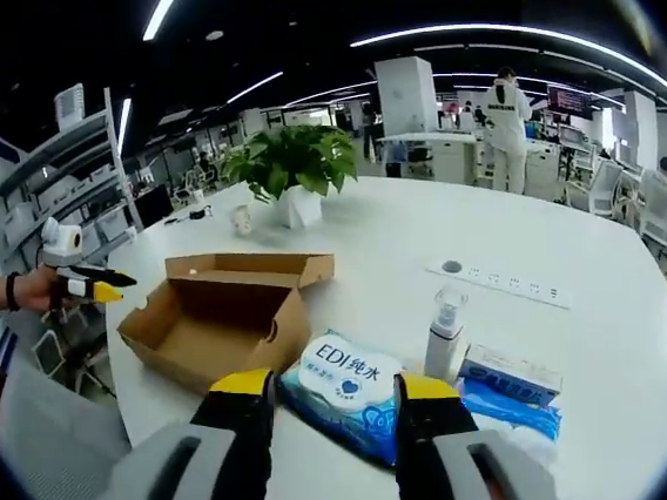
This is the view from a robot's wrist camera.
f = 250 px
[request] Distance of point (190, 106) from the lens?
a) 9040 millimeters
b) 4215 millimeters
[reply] b
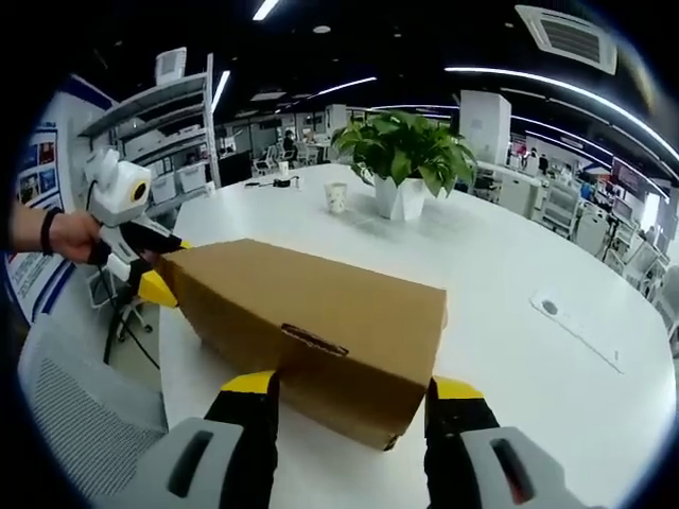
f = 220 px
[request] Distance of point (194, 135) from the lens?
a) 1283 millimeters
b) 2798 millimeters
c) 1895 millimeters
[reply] a
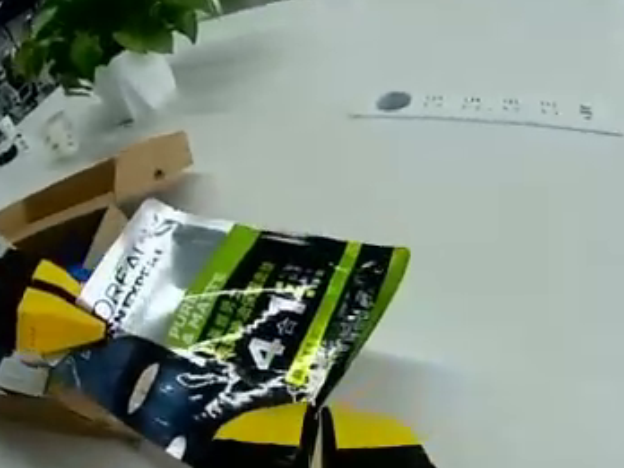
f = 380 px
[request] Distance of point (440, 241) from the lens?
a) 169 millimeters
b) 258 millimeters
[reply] b
